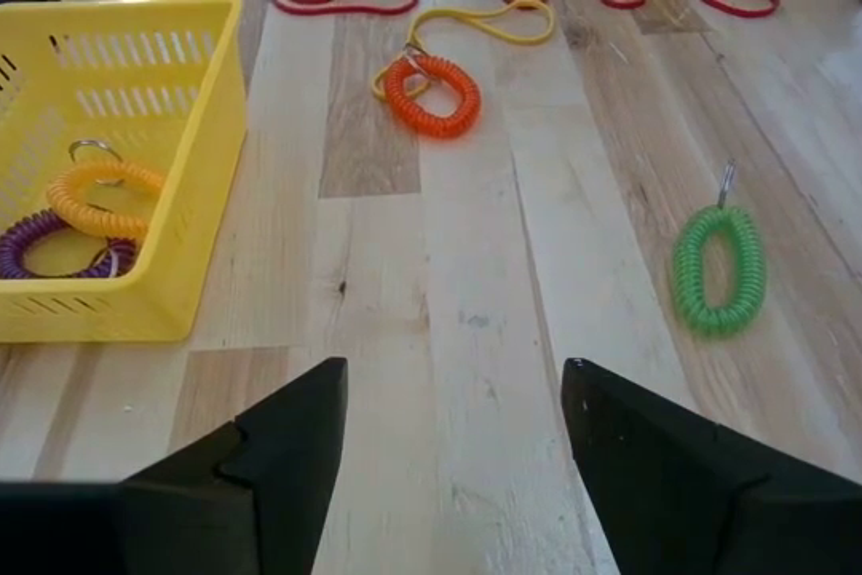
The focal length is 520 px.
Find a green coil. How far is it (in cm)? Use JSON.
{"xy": [715, 321], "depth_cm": 18.6}
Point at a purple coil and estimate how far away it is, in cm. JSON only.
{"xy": [39, 224], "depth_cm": 21.4}
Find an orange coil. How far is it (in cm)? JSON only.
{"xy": [439, 126], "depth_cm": 24.7}
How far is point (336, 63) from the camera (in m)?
0.290
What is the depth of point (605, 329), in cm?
19.0
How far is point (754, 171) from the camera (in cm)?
23.1
